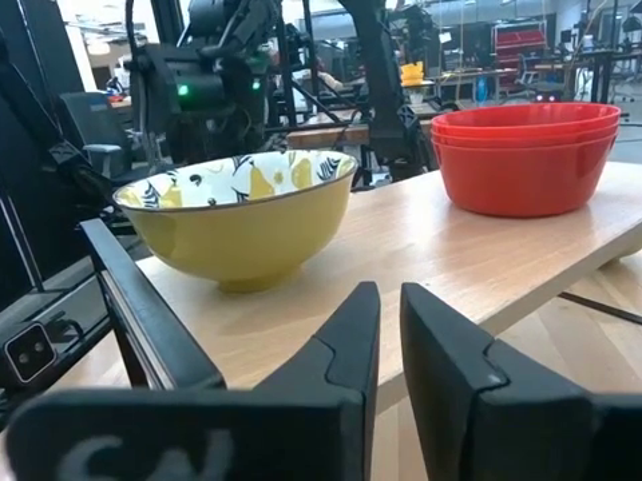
1. Swinging the camera left or right: which one points it more at the red bowl at 506,182?
Right
2. To get the red bowl at 506,182 centred in the shot as soon as possible, should the camera turn right or left?
Right
